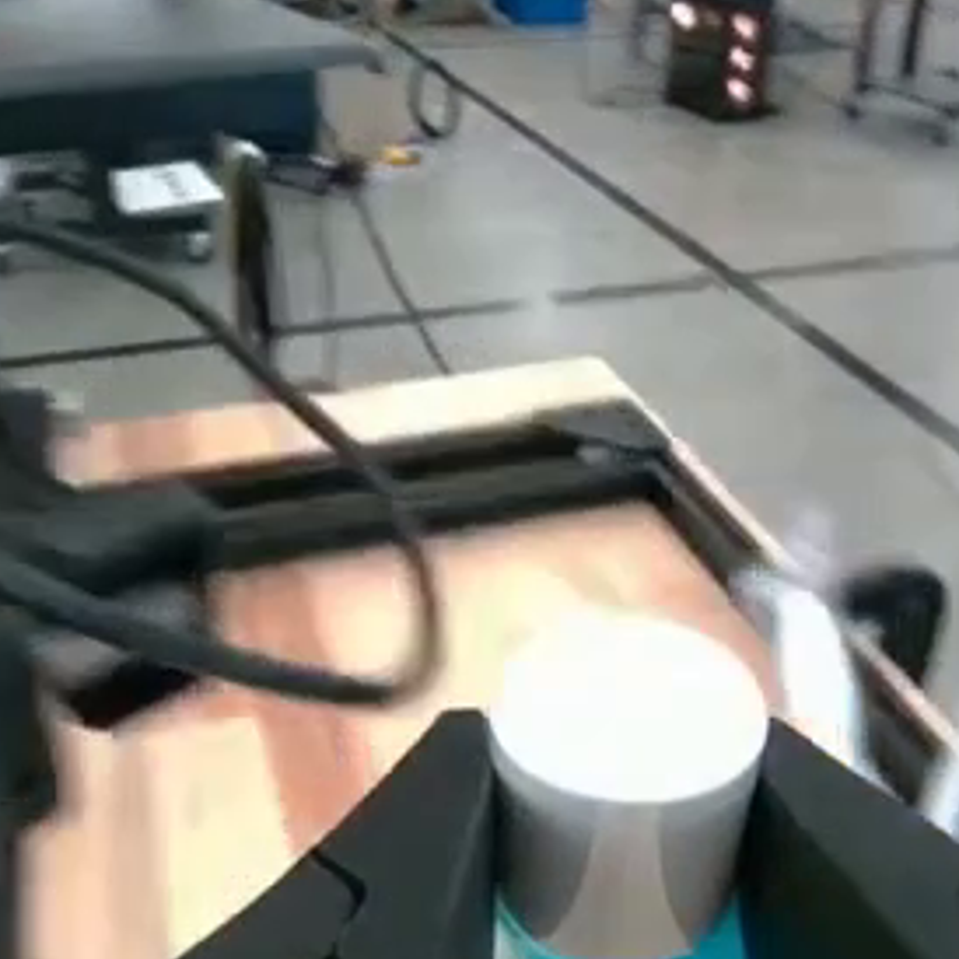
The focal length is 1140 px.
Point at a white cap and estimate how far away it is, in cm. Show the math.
Location: (631, 708)
Opposite edges: (576, 957), (650, 622)
Apparent span = √((650 − 576)² + (957 − 622)²) = 343 px
Real span ≈ 2.9 cm
Distance = focal length × real span / apparent span = 1140 × 2.9 / 343 = 9.6 cm
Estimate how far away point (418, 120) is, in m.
4.51
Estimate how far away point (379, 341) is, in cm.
285.5
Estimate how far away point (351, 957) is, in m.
0.06
